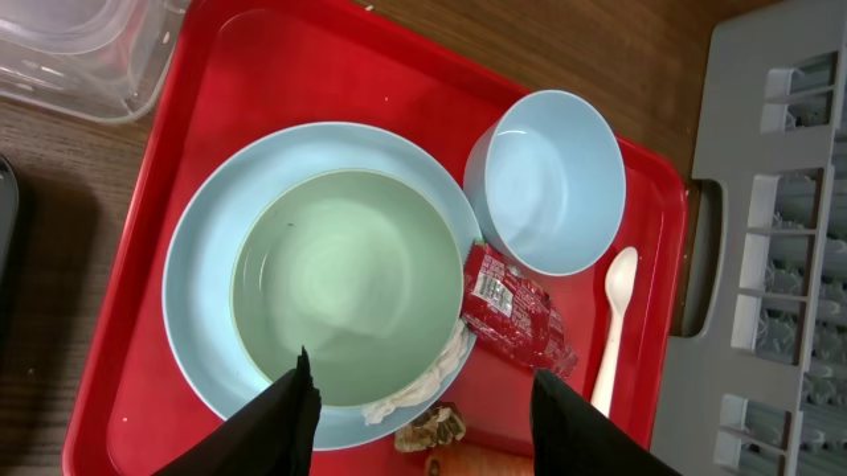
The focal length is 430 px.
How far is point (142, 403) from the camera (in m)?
0.219
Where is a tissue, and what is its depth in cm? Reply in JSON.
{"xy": [424, 385], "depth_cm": 25.3}
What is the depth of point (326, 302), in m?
0.257
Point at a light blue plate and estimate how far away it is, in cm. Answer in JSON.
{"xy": [200, 332], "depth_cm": 22.5}
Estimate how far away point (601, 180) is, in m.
0.311
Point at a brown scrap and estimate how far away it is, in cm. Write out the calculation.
Pixel: (430, 426)
Endpoints: (395, 439), (461, 417)
Span in pixels = sqrt((461 - 395)**2 + (439 - 417)**2) = 70 px
Physical span ~ 4.3 cm
Distance from the camera = focal length * physical span / span in pixels = 430 * 4.3 / 70 = 26.4 cm
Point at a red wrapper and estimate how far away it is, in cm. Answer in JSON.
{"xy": [516, 317], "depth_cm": 28.2}
